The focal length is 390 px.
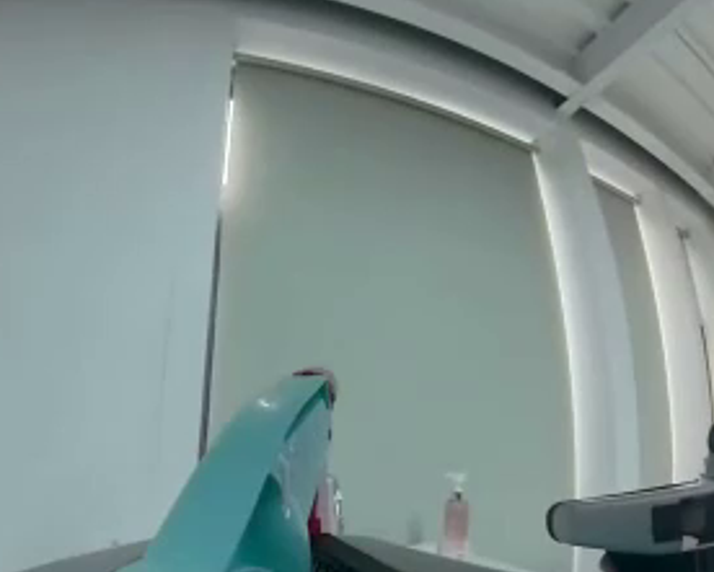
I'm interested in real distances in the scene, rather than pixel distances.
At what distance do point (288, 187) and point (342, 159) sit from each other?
26.8cm

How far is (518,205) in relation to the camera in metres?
1.82

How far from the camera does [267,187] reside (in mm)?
1259

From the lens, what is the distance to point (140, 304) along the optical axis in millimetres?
819

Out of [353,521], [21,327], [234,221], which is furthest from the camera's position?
[234,221]

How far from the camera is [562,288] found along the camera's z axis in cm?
177.8

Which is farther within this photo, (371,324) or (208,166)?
(371,324)

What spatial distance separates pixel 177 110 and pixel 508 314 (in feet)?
4.52

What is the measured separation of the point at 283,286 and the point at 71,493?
80.1cm

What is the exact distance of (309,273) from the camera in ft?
3.98

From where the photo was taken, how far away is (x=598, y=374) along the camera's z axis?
1548mm

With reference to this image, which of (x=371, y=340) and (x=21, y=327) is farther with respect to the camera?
(x=371, y=340)

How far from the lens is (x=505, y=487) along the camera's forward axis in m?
1.30

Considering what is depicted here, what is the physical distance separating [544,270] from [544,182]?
1.664ft

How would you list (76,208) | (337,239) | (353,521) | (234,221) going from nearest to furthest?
(76,208)
(353,521)
(234,221)
(337,239)

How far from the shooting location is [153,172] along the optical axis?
954 mm

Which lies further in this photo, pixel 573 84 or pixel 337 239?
pixel 573 84

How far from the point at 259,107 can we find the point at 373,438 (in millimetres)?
1211

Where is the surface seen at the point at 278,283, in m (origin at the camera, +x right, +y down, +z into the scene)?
(-0.233, -0.010, 1.157)

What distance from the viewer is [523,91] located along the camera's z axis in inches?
75.85

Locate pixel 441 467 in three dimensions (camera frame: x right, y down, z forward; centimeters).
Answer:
(29.1, 57.2, 120.2)

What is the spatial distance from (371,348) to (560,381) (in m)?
0.90

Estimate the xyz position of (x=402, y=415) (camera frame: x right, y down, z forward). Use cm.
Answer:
(15.1, 39.8, 119.7)
